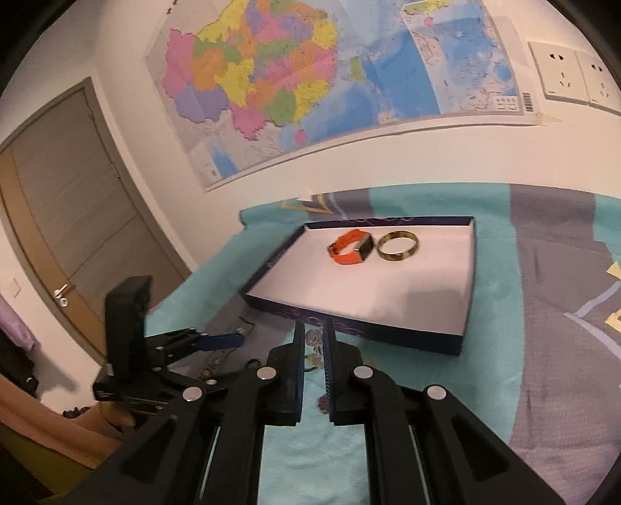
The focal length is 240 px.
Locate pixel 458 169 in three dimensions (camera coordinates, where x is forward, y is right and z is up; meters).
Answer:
(0.303, 0.233, 0.158)

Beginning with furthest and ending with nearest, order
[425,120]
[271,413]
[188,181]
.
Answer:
[188,181], [425,120], [271,413]

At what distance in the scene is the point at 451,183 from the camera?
320 mm

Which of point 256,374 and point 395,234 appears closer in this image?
point 256,374

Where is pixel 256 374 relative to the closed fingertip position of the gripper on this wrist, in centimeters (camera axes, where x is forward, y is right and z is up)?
(-5.3, -2.1, 0.0)

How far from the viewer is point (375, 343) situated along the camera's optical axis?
22.3 centimetres

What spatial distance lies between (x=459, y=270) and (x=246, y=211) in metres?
0.60

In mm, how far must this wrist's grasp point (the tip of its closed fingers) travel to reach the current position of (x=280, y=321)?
187

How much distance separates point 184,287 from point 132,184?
44.42 inches

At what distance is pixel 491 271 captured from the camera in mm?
217

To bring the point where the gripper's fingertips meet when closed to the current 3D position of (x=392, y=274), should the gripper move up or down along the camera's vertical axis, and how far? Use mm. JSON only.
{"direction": "up", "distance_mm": 29}

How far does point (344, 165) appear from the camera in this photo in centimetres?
42.8

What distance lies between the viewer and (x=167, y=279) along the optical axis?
1341mm

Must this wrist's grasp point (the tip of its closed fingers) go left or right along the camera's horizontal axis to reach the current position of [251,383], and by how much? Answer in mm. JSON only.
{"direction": "left", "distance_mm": 21}

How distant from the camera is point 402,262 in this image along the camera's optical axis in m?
0.30

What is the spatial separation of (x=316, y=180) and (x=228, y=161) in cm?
29.7

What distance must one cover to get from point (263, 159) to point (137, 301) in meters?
0.47

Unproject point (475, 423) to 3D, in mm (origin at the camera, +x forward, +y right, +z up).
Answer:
(46, 48, -45)

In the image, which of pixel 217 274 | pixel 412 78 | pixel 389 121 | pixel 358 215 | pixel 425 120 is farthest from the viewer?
pixel 217 274

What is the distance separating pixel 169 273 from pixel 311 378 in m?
1.47

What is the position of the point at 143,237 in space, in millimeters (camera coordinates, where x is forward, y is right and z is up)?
(1197, -1049, 191)

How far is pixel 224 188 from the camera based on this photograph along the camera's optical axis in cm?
70.6

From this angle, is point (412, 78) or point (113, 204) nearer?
point (412, 78)

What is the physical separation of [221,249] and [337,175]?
0.37m

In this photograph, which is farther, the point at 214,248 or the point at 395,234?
the point at 214,248

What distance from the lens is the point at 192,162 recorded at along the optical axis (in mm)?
712

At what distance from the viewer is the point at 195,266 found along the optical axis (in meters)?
1.46
